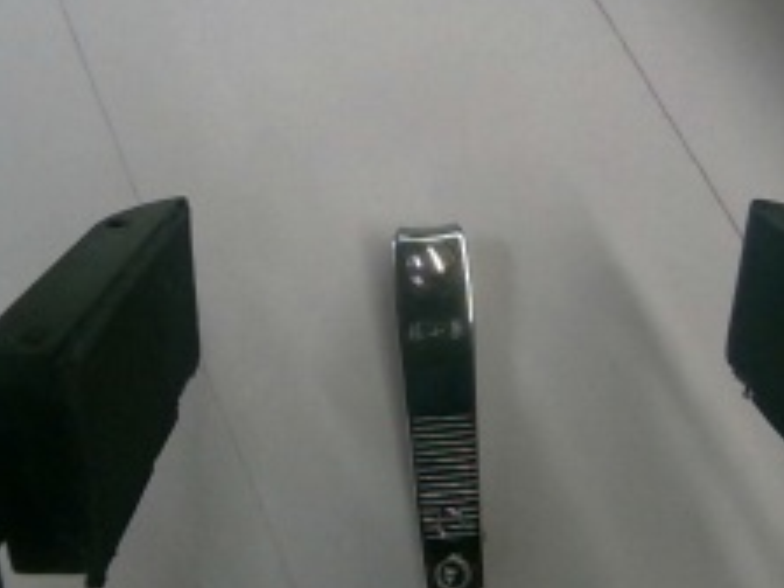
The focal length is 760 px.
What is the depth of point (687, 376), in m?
0.13
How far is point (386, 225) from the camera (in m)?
0.13
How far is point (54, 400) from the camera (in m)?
0.06
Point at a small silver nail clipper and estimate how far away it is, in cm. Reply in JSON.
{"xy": [435, 421], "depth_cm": 11.6}
